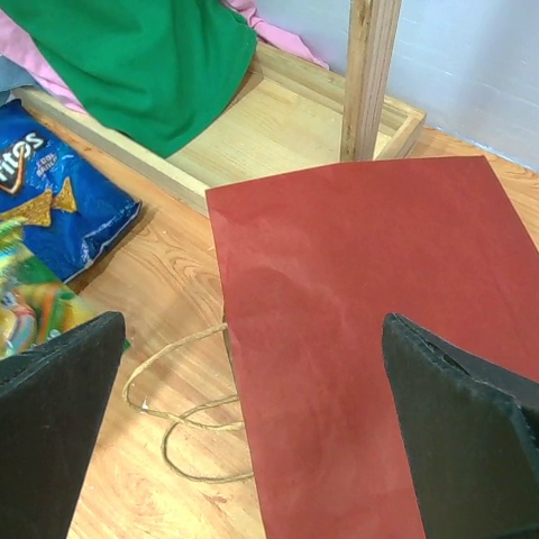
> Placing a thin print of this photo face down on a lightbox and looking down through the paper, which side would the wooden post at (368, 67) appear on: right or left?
Left.
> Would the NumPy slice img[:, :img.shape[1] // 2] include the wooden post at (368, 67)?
No.
